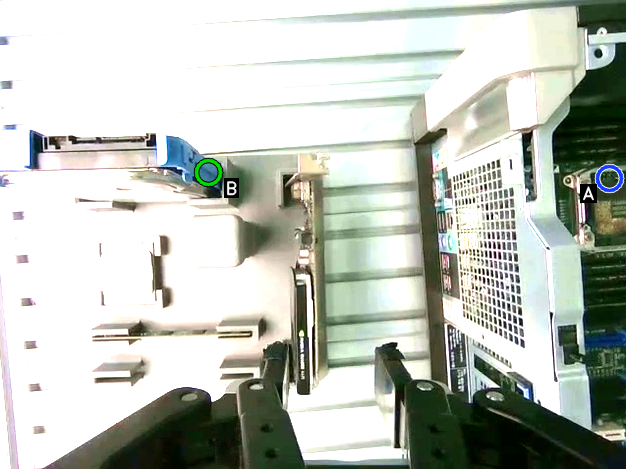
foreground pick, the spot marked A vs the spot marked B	The spot marked B
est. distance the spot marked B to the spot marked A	0.34 meters
